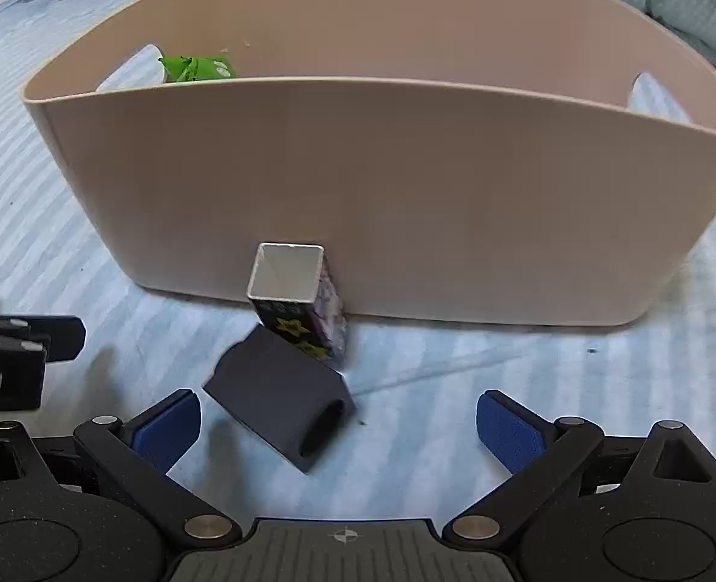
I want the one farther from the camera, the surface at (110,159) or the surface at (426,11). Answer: The surface at (426,11).
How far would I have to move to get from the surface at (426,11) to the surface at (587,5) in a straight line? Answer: 10.7 cm.
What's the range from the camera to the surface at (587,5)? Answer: 22.0 cm.
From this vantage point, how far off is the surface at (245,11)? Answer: 25.5 cm.
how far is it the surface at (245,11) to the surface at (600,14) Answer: 23.3 cm.
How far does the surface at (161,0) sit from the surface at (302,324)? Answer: 22.2 cm.
